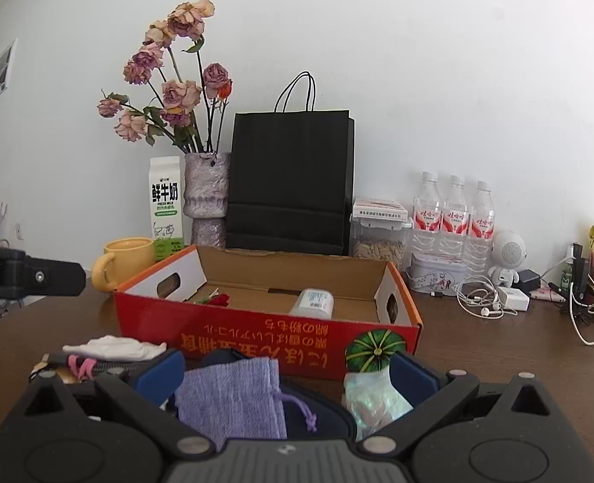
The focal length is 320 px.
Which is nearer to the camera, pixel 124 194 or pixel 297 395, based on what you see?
pixel 297 395

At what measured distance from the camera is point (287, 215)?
25.41 inches

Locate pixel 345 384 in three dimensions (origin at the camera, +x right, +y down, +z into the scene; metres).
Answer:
(0.038, 0.107, 0.220)

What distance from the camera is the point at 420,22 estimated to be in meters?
0.578

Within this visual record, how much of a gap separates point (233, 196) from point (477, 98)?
23.51 inches

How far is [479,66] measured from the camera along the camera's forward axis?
1.843ft

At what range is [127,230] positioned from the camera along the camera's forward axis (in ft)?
3.047

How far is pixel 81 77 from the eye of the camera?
35.35 inches

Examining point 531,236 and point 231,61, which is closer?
point 531,236

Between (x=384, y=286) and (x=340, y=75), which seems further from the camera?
(x=340, y=75)

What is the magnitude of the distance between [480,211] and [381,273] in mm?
298

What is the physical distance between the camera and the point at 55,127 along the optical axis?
977mm

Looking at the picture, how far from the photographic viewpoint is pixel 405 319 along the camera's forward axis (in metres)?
0.320

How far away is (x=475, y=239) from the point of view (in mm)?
595

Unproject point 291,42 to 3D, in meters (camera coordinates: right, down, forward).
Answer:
(-0.010, -0.497, 0.675)

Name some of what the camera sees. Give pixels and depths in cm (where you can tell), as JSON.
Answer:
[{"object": "red open cardboard box", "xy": [266, 340], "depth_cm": 29.5}, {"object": "white plastic bottle", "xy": [313, 303], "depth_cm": 32.2}, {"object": "purple drawstring pouch", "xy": [232, 396], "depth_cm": 19.5}, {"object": "red rose clip", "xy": [215, 300]}, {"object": "seed container", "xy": [379, 234], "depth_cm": 58.3}, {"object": "iridescent wrapper", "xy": [375, 400], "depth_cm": 20.1}]

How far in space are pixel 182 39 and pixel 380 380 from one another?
0.960m

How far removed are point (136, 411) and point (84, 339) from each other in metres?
0.370
